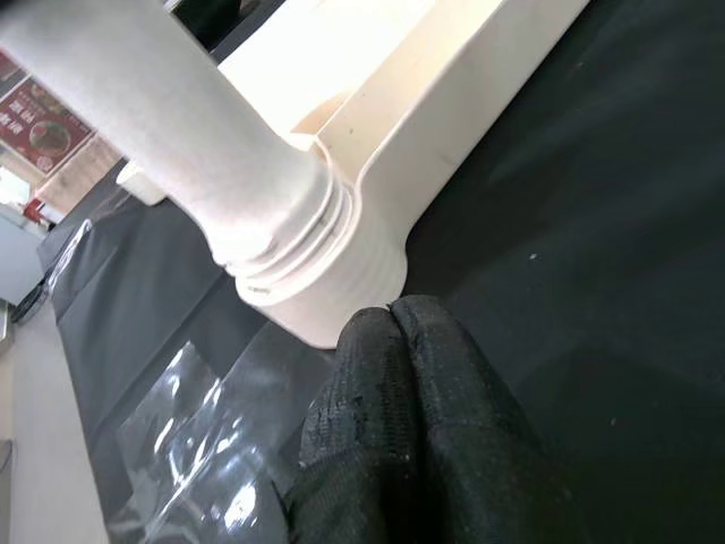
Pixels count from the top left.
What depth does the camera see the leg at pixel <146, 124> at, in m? 0.113m
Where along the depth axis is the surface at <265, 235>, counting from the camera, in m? 0.137m
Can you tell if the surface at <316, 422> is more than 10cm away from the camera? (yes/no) no
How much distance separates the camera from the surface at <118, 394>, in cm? 24.4cm
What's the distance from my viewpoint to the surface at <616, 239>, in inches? 5.1in
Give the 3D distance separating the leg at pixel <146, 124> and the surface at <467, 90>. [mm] 115mm
